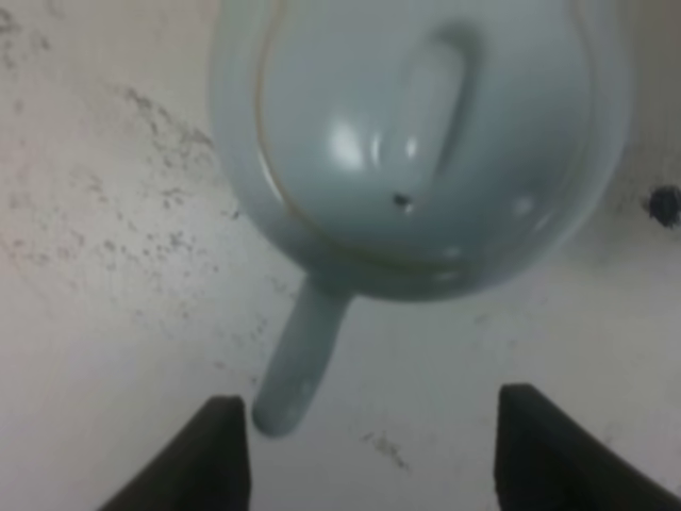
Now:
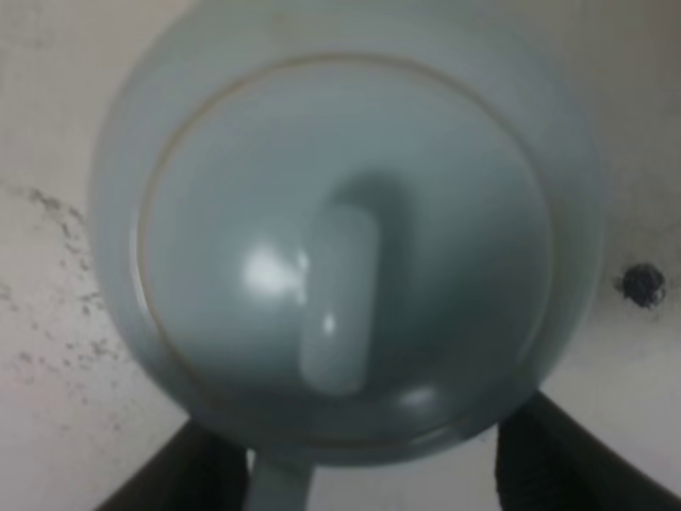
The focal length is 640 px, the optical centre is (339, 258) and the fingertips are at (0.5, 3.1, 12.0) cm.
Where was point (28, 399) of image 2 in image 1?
[108, 284]
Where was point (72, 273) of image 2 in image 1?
[157, 169]
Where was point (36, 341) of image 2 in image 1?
[120, 230]
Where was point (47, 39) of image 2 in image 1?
out of view
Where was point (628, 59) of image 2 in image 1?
out of view
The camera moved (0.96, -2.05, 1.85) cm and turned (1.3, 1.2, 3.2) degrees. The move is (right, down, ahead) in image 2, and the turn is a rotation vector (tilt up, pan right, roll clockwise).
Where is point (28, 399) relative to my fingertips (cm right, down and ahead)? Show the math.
Match in image 1: (108, 284)
Lens distortion: small
Corrected for the turn = (108, 284) rotated by (-1.3, -1.2, -3.2) degrees = (95, 312)
Parallax in y = 312 - 399 = -87 px
Pixels from centre = 312 - 258 = 54 px
Depth = (focal length * move down - pixels from centre * move ahead) / parallax = (640 * (-2.05) - 54 * 1.85) / (-87) = (-1312 - 99.9) / (-87) = -1411.9 / (-87) = 16.2 cm
Right of the camera = (x - centre x) * depth / focal length = (28 - 339) * 16.2 / 640 = -7.9 cm
Down from the camera = (y - centre y) * depth / focal length = (399 - 258) * 16.2 / 640 = 3.6 cm
Offset = (right, down, depth) - fingertips = (-7.9, 3.6, 16.2) - (0.5, 3.1, 12.0) = (-8.4, 0.5, 4.2) cm
Is that point where the fingertips would close? no
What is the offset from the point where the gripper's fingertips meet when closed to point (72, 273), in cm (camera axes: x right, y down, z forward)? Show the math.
Match in image 1: (157, 169)
Lens distortion: small
Corrected for the turn = (157, 169) rotated by (-1.3, -1.2, -3.2) degrees = (139, 194)
Parallax in y = 194 - 273 = -79 px
Pixels from centre = 194 - 258 = -64 px
Depth = (focal length * move down - pixels from centre * move ahead) / parallax = (640 * (-2.05) - (-64) * 1.85) / (-79) = (-1312 - (-118.4)) / (-79) = -1193.6 / (-79) = 15.1 cm
Right of the camera = (x - centre x) * depth / focal length = (72 - 339) * 15.1 / 640 = -6.3 cm
Down from the camera = (y - centre y) * depth / focal length = (273 - 258) * 15.1 / 640 = 0.4 cm
Offset = (right, down, depth) - fingertips = (-6.3, 0.4, 15.1) - (0.5, 3.1, 12.0) = (-6.8, -2.7, 3.1) cm
Is that point where the fingertips would close? no
